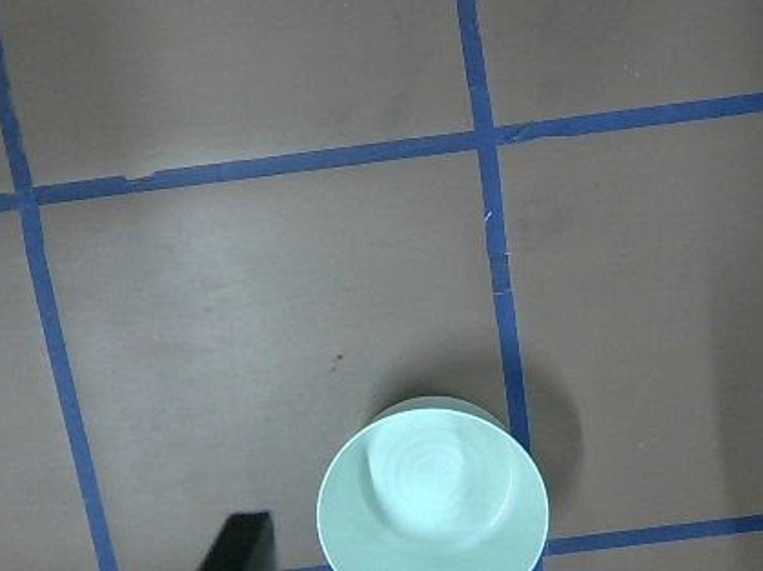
- Along the tool's pointing axis, how far past the tip is the mint-green bowl at pixel (430, 510) (cm)?
- 30.3 centimeters
- My fingers vs the mint-green bowl at pixel (430, 510): how far apart, left to right (cm)?
- 3.2 centimeters to the left
